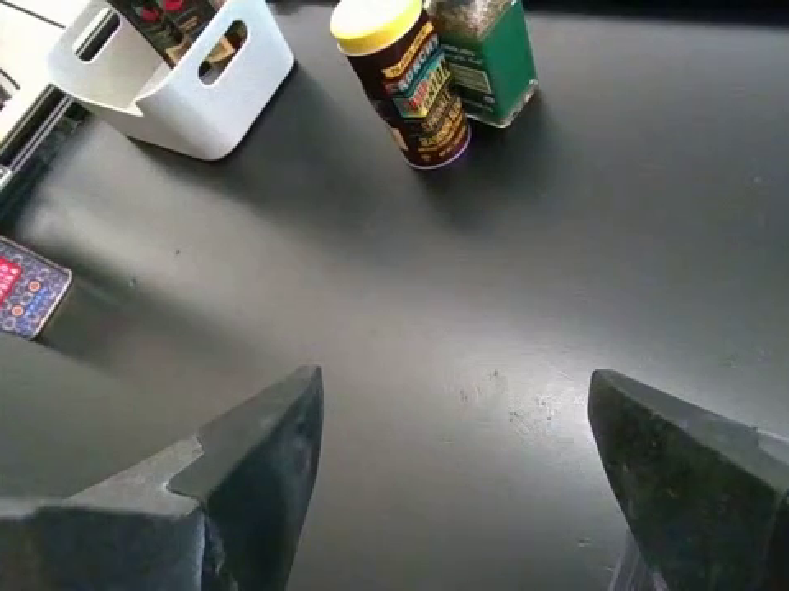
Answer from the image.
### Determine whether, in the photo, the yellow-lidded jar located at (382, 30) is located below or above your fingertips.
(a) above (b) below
a

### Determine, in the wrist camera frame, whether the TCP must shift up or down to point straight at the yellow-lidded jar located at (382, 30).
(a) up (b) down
a

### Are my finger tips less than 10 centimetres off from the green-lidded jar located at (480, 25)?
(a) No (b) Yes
a

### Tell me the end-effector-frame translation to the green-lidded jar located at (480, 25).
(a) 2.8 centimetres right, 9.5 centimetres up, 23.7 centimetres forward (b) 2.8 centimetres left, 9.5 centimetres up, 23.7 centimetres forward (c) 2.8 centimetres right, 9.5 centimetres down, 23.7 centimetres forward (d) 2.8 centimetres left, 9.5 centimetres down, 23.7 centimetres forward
a

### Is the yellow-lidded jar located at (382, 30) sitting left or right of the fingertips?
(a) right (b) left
b

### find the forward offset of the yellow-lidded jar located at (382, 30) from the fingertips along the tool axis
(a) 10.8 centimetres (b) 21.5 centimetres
b

